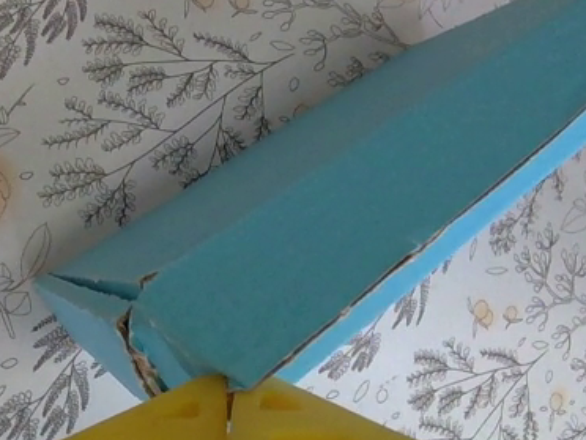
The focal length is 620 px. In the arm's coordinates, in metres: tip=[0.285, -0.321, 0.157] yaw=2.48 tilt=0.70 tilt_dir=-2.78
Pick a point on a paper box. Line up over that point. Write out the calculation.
Paper box: pixel (248, 278)
Spot straight below the gripper: (76, 326)
Offset right in the image ≈ 0.009 m
Offset up in the image ≈ 0.019 m
Image right, in the arm's axes = (cos(yaw), sin(yaw)) = (cos(2.48), sin(2.48)) = (-0.789, 0.614)
Image up, in the arm's axes = (-sin(yaw), cos(yaw)) = (-0.614, -0.789)
Move = offset right * image right + offset up * image up = 0.009 * (-0.789, 0.614) + 0.019 * (-0.614, -0.789) = (-0.019, -0.009) m
New position = tip + move = (0.285, -0.321) + (-0.019, -0.009) = (0.266, -0.330) m
Length of the move = sqrt((-0.019)^2 + (-0.009)^2) = 0.021 m
Lined up already (within 0.02 m)? 0.021 >= 0.02, so no
